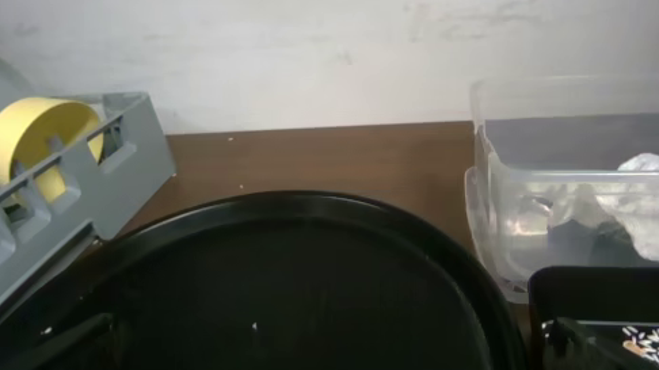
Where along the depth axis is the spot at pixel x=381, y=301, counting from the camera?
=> 32.5 centimetres.
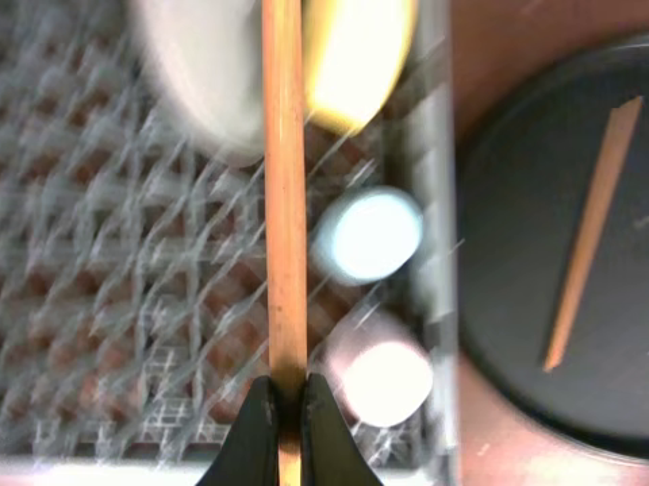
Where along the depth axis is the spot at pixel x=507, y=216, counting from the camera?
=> 40.1 centimetres.
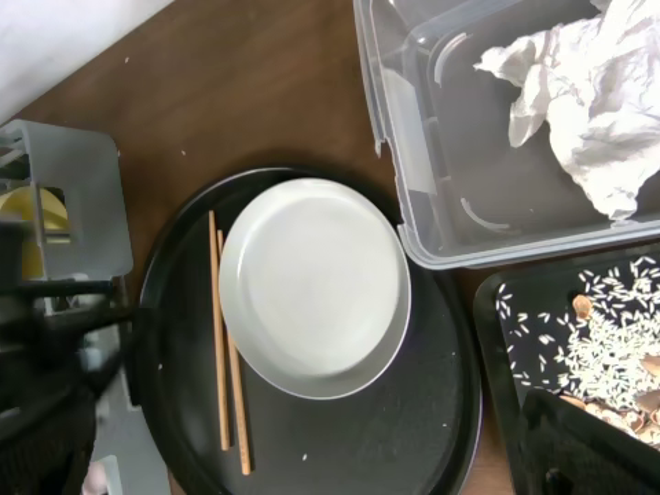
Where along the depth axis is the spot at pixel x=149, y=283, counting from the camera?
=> 47.3 centimetres.
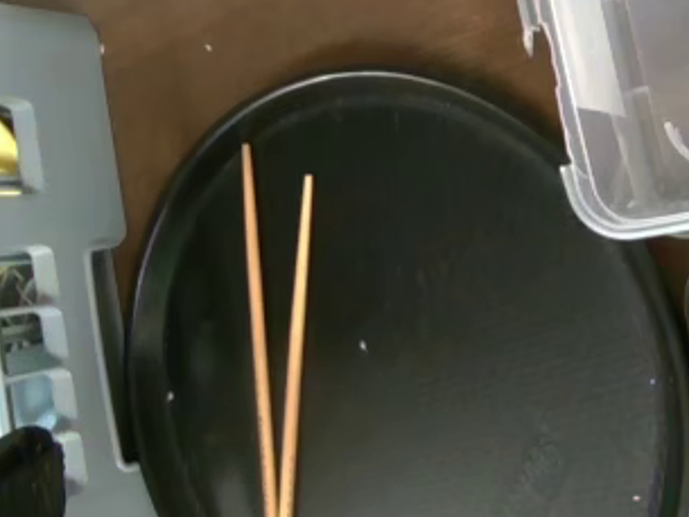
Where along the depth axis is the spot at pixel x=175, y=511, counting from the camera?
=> 50.7 centimetres.
